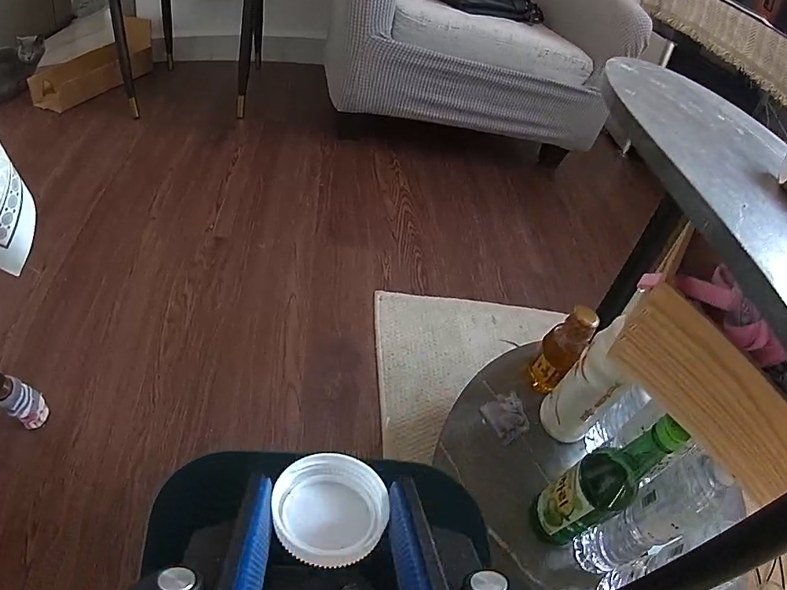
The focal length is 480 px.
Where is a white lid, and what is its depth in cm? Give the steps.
Pixel: (331, 511)
Endpoints: (330, 453), (330, 567)
Apparent span = 567 - 453 = 114 px
True span: about 2.8 cm
Distance from the camera = focal length * true span / apparent span = 480 * 2.8 / 114 = 11.8 cm
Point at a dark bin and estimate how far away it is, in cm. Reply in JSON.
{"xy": [177, 515], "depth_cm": 29.3}
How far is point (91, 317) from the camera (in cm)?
71.2
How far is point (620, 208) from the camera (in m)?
1.098
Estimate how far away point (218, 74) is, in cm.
130.9
